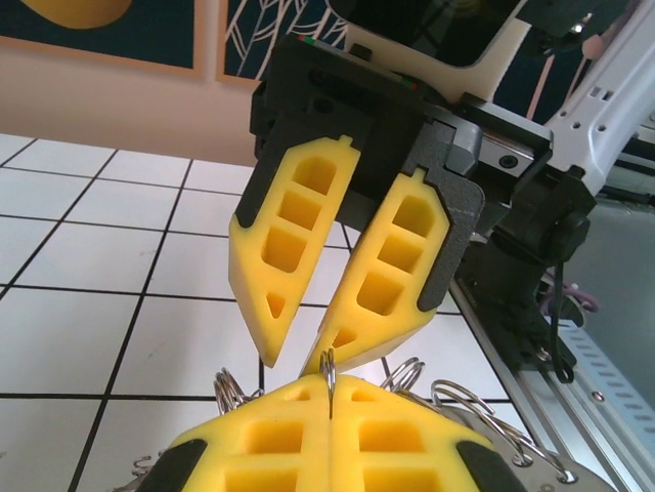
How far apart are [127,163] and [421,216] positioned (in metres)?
0.512

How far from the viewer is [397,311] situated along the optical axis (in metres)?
0.108

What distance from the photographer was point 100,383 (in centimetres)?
26.6

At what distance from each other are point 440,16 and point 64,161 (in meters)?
0.538

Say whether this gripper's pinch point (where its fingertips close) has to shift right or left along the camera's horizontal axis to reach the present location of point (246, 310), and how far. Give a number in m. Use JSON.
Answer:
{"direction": "left", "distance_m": 0.023}

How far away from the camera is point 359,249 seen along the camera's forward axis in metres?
0.113

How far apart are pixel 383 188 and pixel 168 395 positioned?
8.36 inches

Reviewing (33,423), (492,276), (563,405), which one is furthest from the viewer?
(492,276)

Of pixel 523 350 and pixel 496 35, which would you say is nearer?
pixel 496 35

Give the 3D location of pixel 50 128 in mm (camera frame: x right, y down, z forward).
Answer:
(-398, -173, 580)

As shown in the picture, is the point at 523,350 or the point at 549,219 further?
the point at 523,350

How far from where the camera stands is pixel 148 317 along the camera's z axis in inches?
12.65

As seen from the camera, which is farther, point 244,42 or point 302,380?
point 244,42

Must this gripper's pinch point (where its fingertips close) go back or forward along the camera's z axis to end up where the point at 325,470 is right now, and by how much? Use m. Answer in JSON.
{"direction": "back", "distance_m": 0.036}

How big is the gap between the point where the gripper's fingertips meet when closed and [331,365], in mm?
7

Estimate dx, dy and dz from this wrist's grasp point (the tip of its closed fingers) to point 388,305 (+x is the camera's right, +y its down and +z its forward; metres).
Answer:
(0.016, -0.018, 0.021)

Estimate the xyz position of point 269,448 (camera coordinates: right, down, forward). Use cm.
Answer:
(-1.0, 3.7, 7.4)

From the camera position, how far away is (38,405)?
24.6 cm

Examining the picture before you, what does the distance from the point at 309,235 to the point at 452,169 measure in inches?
1.83

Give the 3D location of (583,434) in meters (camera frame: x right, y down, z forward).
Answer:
(0.200, 0.144, 0.311)

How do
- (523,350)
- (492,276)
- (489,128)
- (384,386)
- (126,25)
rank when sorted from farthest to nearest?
(126,25) > (492,276) > (523,350) > (384,386) > (489,128)

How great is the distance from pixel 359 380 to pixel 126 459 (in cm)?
21.0

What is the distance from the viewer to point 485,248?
401 millimetres

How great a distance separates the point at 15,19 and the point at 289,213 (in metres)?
0.621

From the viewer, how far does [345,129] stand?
11.9cm

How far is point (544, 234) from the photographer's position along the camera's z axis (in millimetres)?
343

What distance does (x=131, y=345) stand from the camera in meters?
0.296
